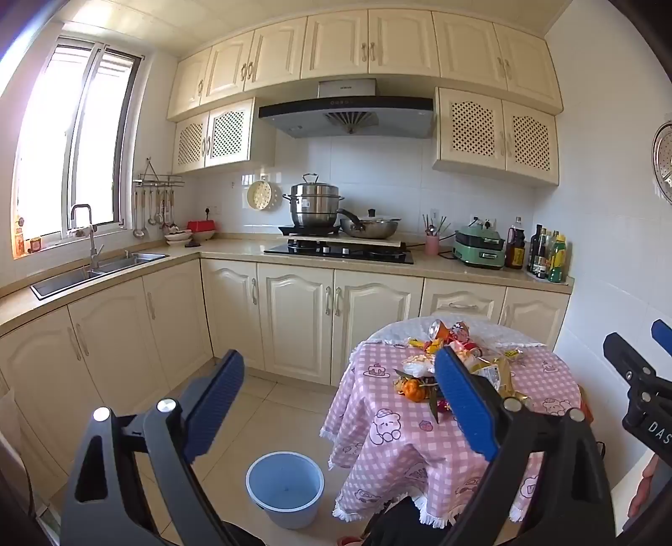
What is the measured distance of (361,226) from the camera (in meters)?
1.247

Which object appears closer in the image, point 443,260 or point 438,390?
point 438,390

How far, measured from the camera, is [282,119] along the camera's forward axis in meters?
1.184

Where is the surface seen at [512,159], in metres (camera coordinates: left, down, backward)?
(-0.936, -0.654, -1.049)

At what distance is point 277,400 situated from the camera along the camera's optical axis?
52.27 inches

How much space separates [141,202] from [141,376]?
45.67 inches

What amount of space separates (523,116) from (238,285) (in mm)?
1887

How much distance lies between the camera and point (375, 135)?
147.9 cm

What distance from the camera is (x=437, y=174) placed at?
1452 mm

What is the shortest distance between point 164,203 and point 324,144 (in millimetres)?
1256

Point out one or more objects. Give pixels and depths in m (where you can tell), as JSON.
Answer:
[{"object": "sink", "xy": [101, 270]}, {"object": "pink checked cloth", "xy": [378, 441], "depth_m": 0.384}, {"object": "light blue bin", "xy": [286, 487], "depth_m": 0.722}]

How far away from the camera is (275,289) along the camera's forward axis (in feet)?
4.190

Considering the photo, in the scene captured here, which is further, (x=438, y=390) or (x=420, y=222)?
(x=420, y=222)

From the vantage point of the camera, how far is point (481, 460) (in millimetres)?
272

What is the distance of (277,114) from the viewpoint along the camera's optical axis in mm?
1110

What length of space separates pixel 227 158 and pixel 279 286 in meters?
0.937

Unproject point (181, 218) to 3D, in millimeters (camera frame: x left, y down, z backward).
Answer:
(1255, -504, -1752)

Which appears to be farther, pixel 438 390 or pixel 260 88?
pixel 260 88
